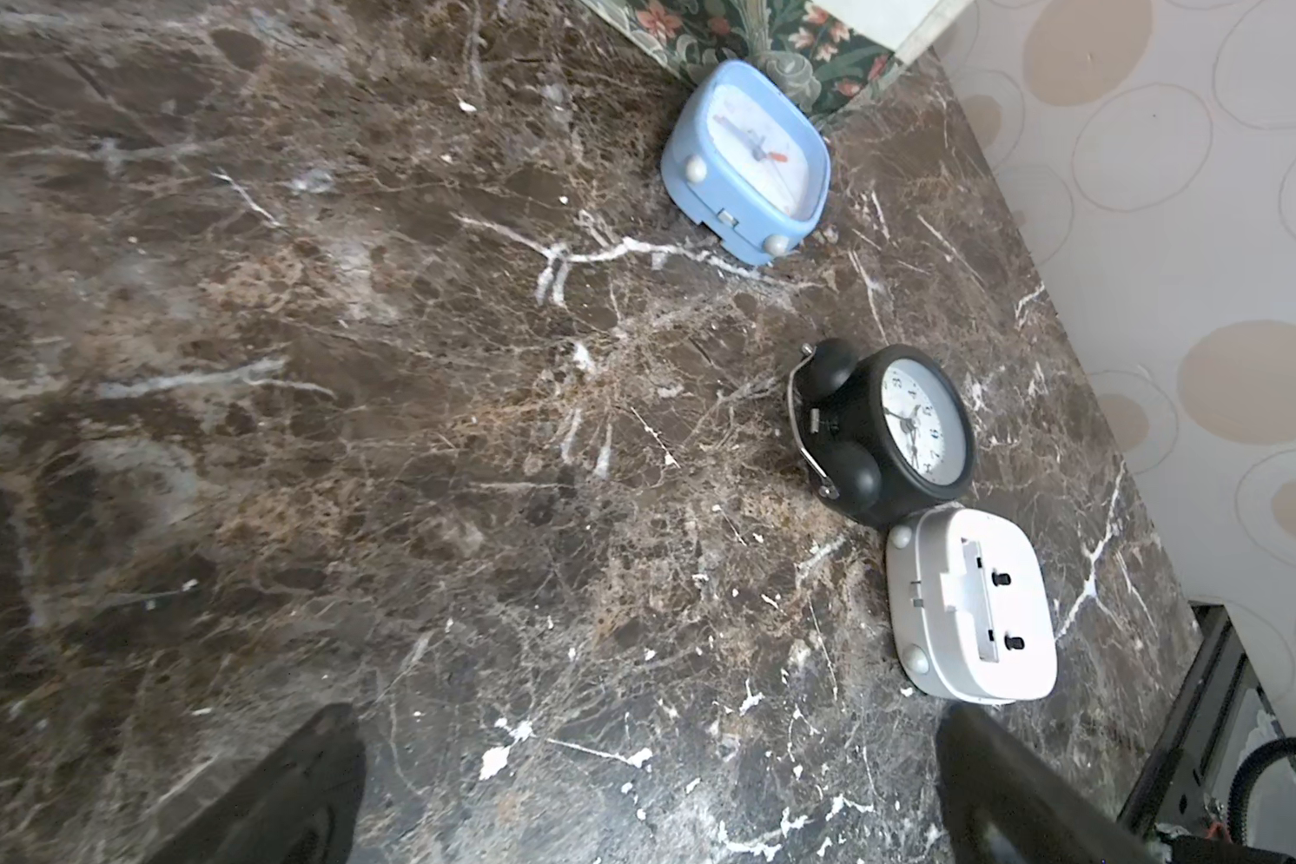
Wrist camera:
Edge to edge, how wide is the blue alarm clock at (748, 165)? I'd say 9.1 centimeters.
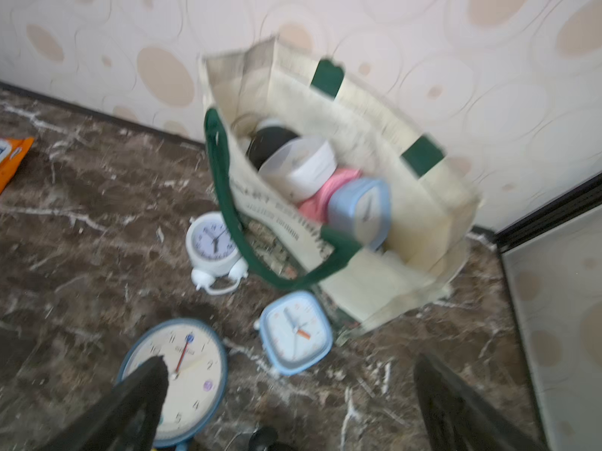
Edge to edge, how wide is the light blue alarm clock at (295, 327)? I'd say 9.4 centimeters.
